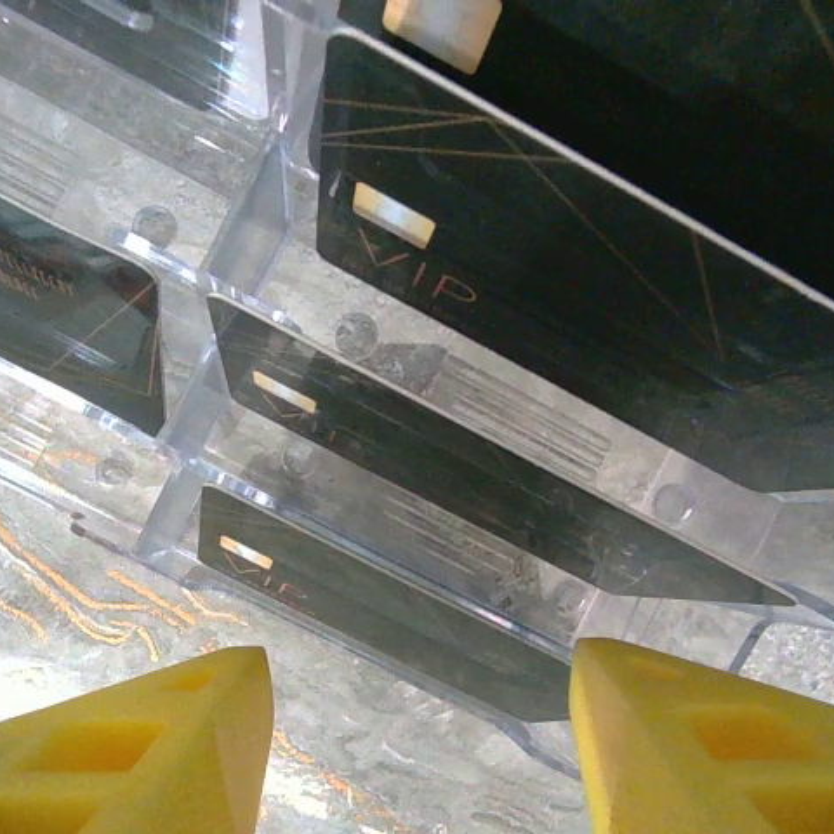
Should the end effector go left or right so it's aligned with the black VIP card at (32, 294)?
left
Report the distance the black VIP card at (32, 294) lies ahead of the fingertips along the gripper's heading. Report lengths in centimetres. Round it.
3 cm
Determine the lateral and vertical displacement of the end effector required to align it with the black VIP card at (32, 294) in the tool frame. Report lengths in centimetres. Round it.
left 6 cm / up 5 cm
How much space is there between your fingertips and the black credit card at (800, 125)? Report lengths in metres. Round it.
0.08 m
